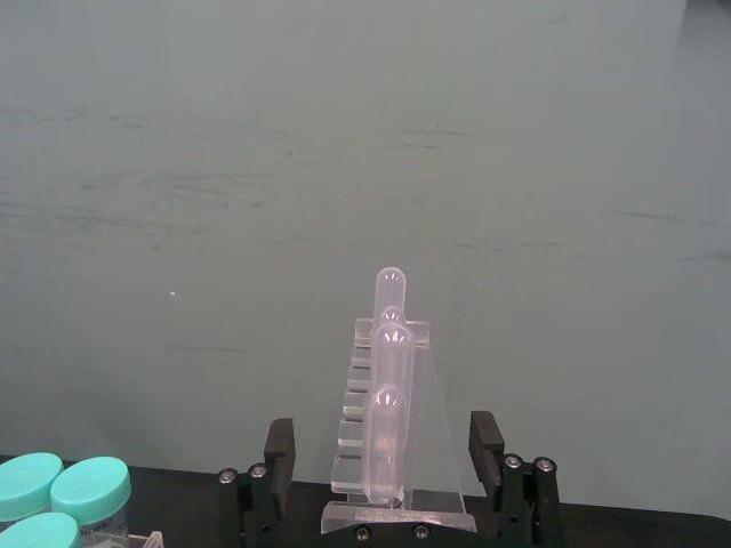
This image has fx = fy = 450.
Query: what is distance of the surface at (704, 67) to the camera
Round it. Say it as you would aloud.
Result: fifty-one centimetres
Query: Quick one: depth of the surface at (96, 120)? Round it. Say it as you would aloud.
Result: fifty-six centimetres
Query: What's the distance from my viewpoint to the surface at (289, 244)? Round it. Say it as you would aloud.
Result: sixty centimetres
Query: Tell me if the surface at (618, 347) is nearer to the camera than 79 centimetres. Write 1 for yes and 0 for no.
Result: 1
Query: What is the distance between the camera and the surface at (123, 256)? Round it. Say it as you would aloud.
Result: sixty-two centimetres
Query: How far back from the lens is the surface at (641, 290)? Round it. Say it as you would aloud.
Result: fifty-eight centimetres
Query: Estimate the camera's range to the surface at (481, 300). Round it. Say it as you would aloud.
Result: sixty centimetres
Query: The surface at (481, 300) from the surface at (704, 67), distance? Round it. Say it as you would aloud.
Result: thirty-seven centimetres
